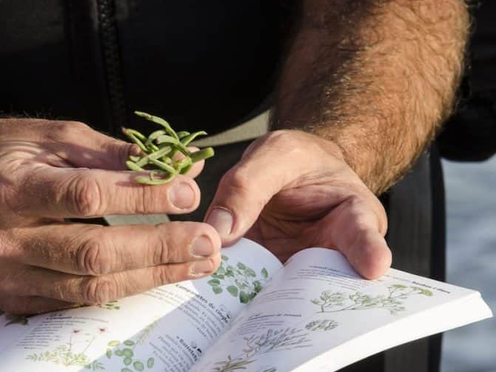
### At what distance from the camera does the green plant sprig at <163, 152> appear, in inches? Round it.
25

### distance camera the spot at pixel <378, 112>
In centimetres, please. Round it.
85

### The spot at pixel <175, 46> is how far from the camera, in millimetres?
892

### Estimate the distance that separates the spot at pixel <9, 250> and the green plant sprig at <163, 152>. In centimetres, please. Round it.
8

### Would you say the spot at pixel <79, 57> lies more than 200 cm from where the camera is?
no

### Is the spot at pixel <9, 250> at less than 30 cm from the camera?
no

